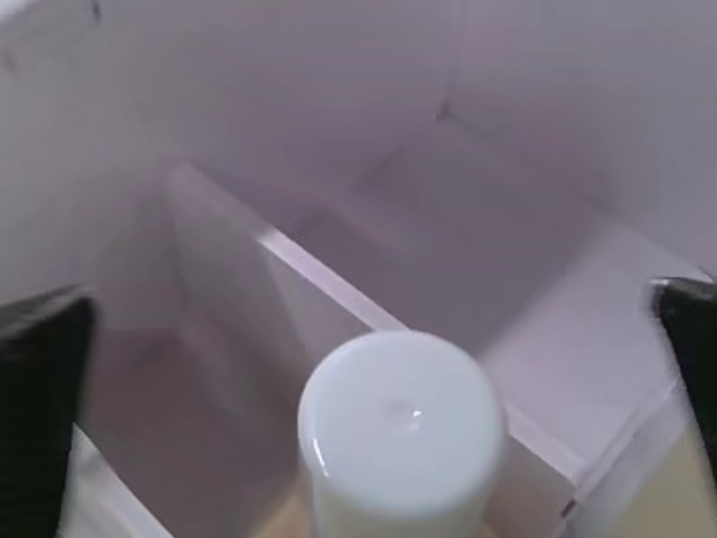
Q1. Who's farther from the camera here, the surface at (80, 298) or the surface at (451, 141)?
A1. surface at (451, 141)

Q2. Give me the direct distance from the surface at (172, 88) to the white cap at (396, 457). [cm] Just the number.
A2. 9.7

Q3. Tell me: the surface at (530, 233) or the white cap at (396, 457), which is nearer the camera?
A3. white cap at (396, 457)

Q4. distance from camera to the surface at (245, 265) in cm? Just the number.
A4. 17.0

